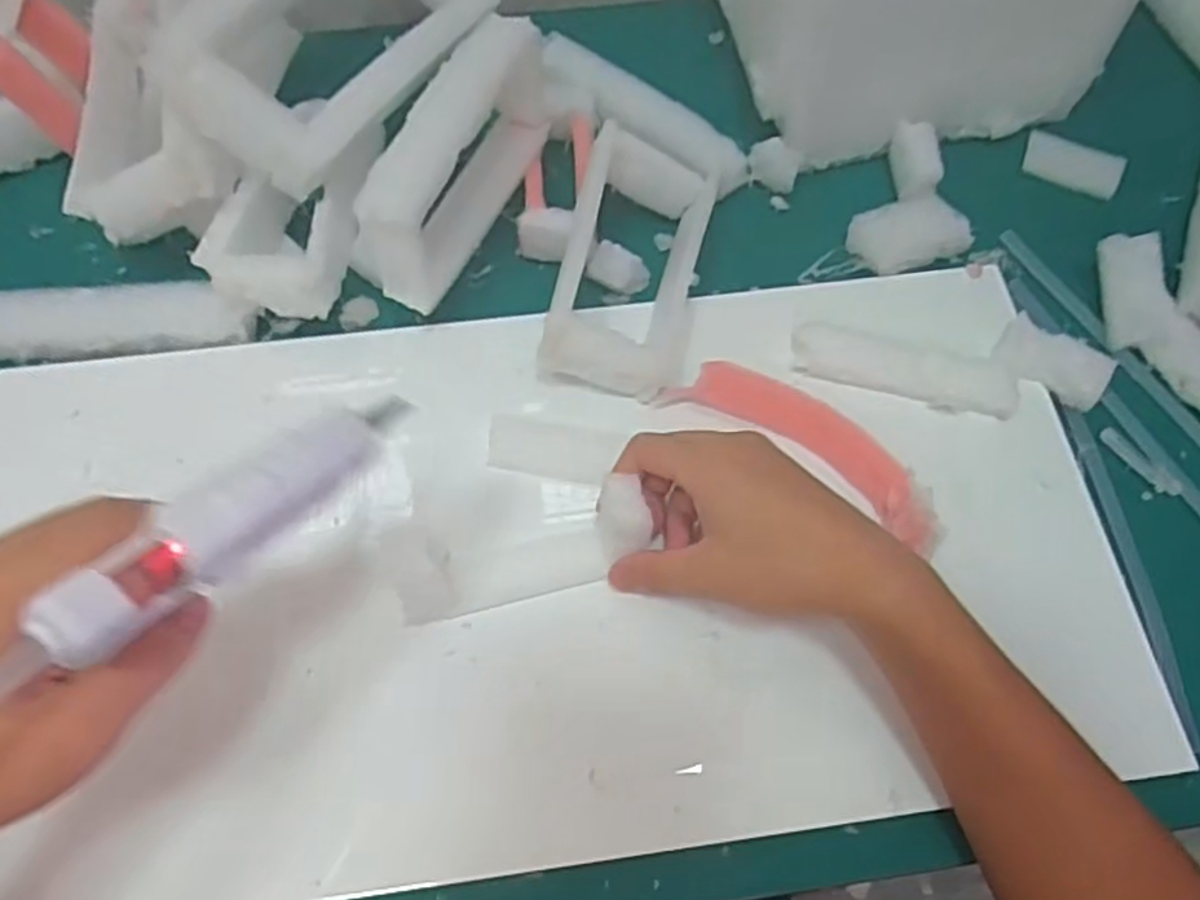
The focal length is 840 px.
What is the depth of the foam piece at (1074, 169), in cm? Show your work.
Endpoints: (1025, 150), (1120, 182)
True size: about 6.4 cm
Apparent size = sqrt((1120 - 1025)^2 + (182 - 150)^2) = 100 px
Distance from the camera = focal length * true size / apparent size = 840 * 6.4 / 100 = 53.8 cm
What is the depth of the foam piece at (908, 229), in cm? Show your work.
Endpoints: (850, 253), (966, 217)
True size: about 7.3 cm
Apparent size = sqrt((966 - 850)^2 + (253 - 217)^2) = 121 px
Distance from the camera = focal length * true size / apparent size = 840 * 7.3 / 121 = 50.7 cm
